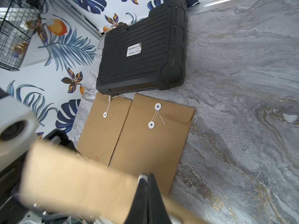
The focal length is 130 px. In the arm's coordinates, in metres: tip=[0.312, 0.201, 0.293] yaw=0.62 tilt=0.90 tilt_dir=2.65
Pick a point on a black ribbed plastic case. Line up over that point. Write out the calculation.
Black ribbed plastic case: at (141, 50)
Going straight down, the gripper lands at: (202, 162)
Gap right in the picture: about -0.146 m
Gap up in the picture: about 0.335 m
Picture right, in the arm's axes = (cos(yaw), sin(yaw)) = (cos(0.62), sin(0.62)) = (0.814, 0.581)
Picture up, in the arm's axes = (-sin(yaw), cos(yaw)) = (-0.581, 0.814)
Move = gap right * picture right + gap up * picture up = -0.146 * (0.814, 0.581) + 0.335 * (-0.581, 0.814) = (-0.313, 0.188) m
New position = tip + move = (0.312, 0.201) + (-0.313, 0.188) = (-0.001, 0.389) m
Distance to move = sqrt((-0.313)^2 + 0.188^2) = 0.365 m
Lined up before moving (within 0.02 m)? 0.365 >= 0.02, so no
